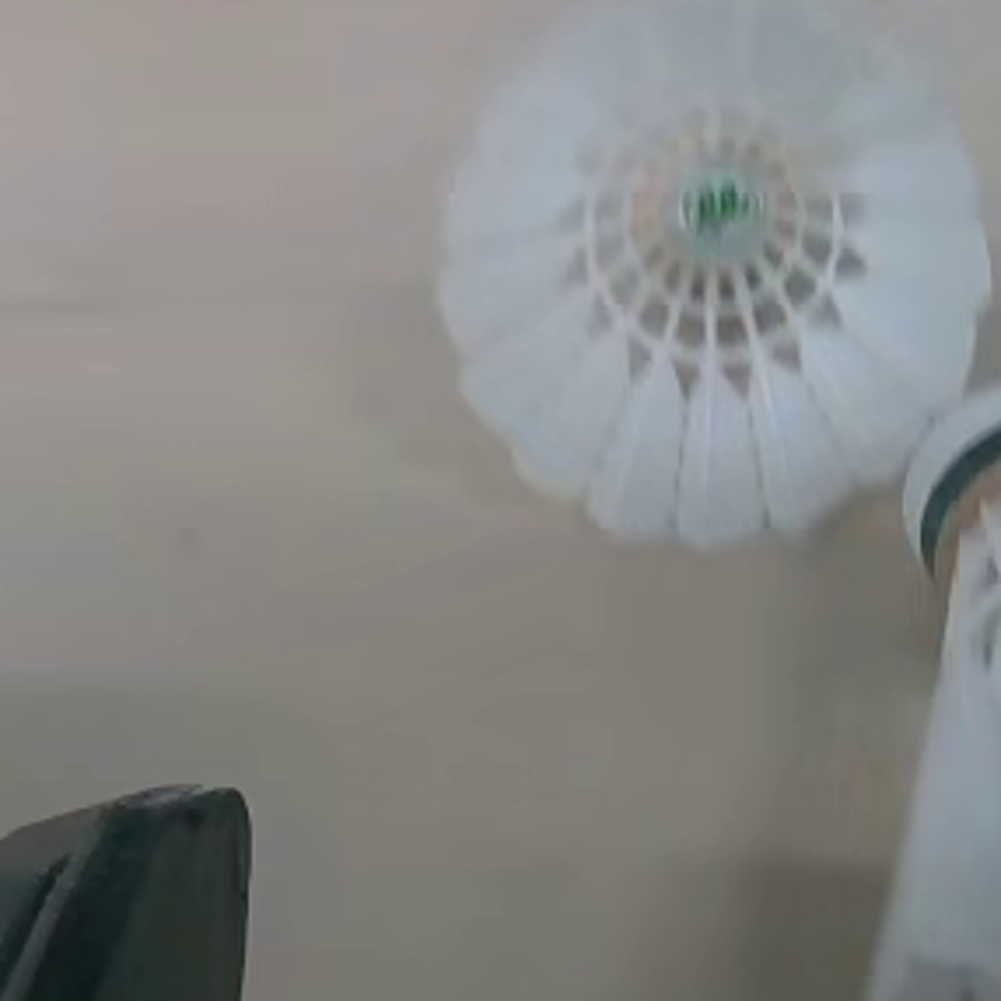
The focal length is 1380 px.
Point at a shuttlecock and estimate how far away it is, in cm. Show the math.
Position in the image: (719, 250)
Edge pixels: (446, 311), (973, 218)
Span in pixels = √((973 - 446)² + (311 - 218)²) = 535 px
Actual span ≈ 7.1 cm
Depth = focal length × actual span / span in pixels = 1380 × 7.1 / 535 = 18.3 cm
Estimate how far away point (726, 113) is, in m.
0.181
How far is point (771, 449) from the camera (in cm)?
18.2
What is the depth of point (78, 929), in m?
0.070
